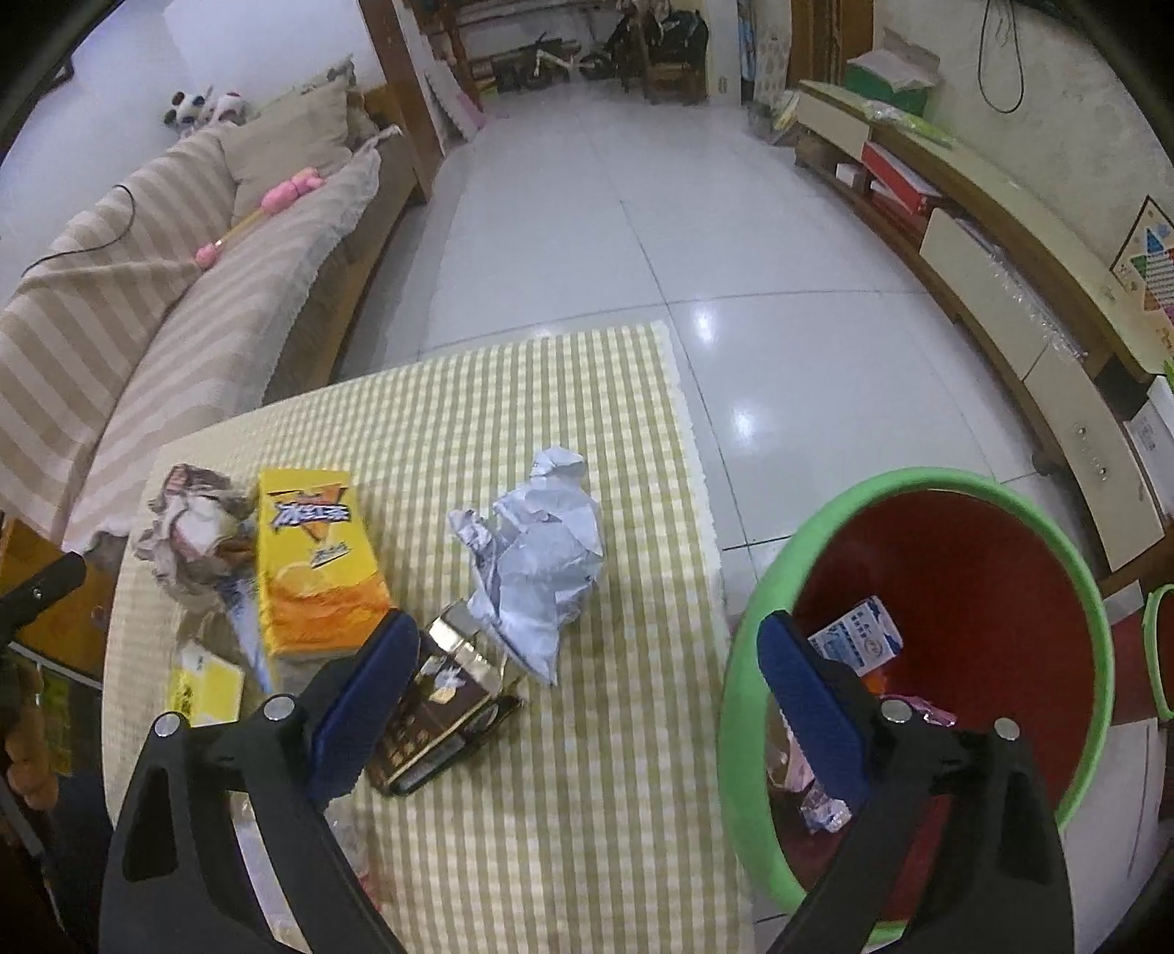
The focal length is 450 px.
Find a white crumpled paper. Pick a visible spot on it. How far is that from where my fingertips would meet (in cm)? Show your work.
Where the fingertips would meet: pixel (591, 619), depth ≈ 12.9 cm
White crumpled paper: pixel (540, 558), depth ≈ 16.5 cm
Forward = object depth - fingertip depth = 16.5 - 12.9 = 3.6 cm
Right of the fingertips ≈ -1.9 cm
Down from the fingertips ≈ -1.3 cm
Straight-line distance = √(forward² + right² + down²) = √(3.6² + (-1.9)² + (-1.3)²) = 4.3 cm
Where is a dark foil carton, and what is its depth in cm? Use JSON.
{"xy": [437, 716], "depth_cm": 15.9}
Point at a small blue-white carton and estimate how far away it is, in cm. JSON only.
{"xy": [859, 635], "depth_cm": 28.5}
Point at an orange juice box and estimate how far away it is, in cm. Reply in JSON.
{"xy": [316, 558], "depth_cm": 16.7}
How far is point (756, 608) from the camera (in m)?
0.16
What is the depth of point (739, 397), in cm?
79.5
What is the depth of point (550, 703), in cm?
18.5
